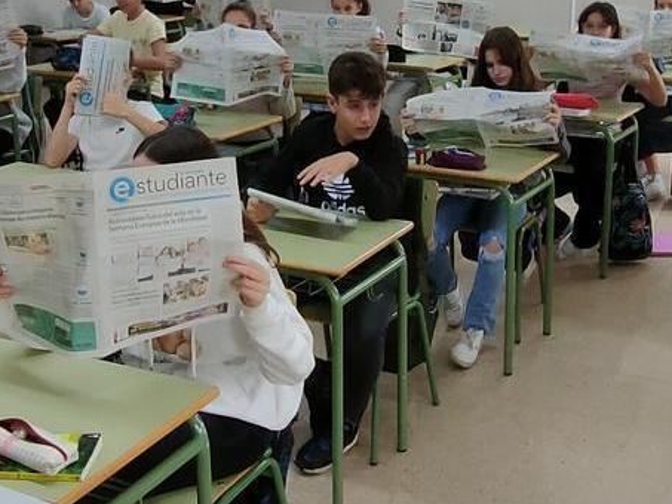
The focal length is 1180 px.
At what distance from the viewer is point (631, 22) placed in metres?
6.32

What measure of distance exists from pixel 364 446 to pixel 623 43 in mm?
2509

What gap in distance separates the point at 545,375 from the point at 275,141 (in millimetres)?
1629

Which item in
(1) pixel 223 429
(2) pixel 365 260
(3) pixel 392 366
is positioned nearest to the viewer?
(1) pixel 223 429

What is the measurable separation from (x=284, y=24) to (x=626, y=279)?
6.50 ft

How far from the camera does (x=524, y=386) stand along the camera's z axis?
12.9 ft

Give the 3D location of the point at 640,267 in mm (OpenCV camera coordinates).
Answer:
(1358, 71, 5256)

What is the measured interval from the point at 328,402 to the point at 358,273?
0.43 meters

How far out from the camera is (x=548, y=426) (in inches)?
143

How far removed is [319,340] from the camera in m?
4.18

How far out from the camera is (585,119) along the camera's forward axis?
4851mm

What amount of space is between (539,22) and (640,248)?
4.74 metres

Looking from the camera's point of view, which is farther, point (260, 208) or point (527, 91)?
point (527, 91)

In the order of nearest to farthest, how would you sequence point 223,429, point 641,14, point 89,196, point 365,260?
1. point 89,196
2. point 223,429
3. point 365,260
4. point 641,14

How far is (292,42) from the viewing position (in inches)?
222

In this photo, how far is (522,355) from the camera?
13.9 ft

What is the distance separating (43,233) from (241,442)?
613 millimetres

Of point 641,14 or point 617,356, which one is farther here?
point 641,14

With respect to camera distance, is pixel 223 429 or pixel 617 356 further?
pixel 617 356

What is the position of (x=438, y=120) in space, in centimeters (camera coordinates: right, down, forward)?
(36, -46, 424)

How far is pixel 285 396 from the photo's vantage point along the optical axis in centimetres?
235

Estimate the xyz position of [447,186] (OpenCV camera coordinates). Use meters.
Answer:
(0.38, -0.22, 4.04)

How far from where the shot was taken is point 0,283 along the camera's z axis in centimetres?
205
